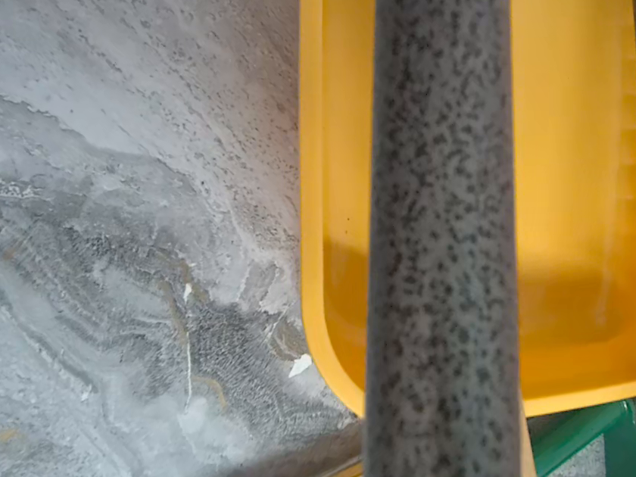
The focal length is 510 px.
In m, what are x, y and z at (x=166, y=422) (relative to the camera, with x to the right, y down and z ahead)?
(-0.063, 0.076, 0.247)

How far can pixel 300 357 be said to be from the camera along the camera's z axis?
26.1cm

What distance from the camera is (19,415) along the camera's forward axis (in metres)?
0.23

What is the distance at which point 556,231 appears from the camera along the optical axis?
0.949 ft

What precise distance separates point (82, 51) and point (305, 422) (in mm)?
182

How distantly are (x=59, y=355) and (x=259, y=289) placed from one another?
8.0cm

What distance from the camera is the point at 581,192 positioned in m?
0.29

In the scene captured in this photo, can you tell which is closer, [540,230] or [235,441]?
[235,441]

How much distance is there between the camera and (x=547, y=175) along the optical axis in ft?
0.94

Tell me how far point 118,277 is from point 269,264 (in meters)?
0.06

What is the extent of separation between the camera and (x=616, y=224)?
0.966 feet

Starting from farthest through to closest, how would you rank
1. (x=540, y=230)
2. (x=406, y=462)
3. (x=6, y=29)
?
1. (x=540, y=230)
2. (x=6, y=29)
3. (x=406, y=462)

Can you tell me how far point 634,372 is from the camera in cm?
24.1

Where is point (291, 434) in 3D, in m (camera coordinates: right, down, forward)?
(-0.010, 0.090, 0.261)

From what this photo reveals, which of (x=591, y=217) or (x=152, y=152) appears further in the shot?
(x=591, y=217)

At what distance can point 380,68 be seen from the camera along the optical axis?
67 millimetres

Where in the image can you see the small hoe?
[442,164]

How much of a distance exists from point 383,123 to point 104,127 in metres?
0.20
